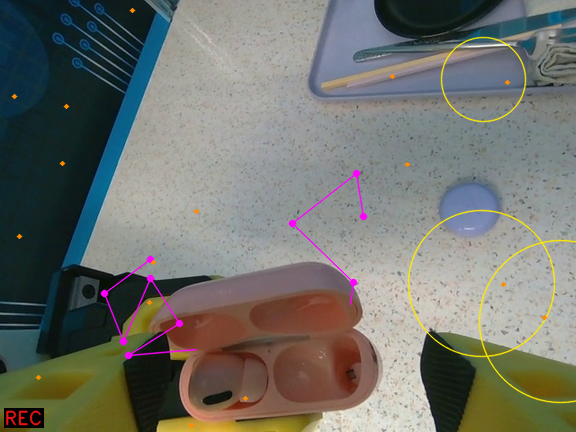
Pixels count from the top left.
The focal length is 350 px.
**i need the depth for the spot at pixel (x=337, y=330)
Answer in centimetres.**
Close to 9.5 centimeters.

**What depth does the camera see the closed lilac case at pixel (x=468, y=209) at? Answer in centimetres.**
It's 30.7 centimeters away.

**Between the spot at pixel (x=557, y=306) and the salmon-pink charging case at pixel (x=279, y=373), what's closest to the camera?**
the salmon-pink charging case at pixel (x=279, y=373)

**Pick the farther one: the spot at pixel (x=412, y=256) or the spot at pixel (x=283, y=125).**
Probably the spot at pixel (x=283, y=125).

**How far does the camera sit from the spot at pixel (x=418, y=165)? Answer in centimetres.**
Roughly 36.1 centimeters from the viewpoint.

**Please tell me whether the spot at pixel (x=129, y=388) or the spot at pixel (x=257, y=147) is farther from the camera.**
Probably the spot at pixel (x=257, y=147).

